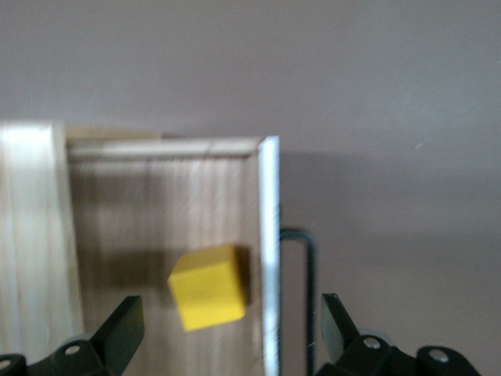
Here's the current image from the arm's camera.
Input: How far does the TCP still need to travel forward to reach the level of the block located at (206, 285) in millimetres?
Output: 56
Input: Which side of the fingers is the handle on, and how far over in millimetres? Count left as positive.
Output: -39
Input: Tell me whether the hand should shift up or down, as the wrist camera sees it, to point at the handle.
Output: up
Input: How far is the block located at (206, 285) displaced sideways from the gripper fingers in millimetres? Use signs: + is left.
Output: 22
Input: remaining TCP advance to the handle in millimetres?
Output: 79
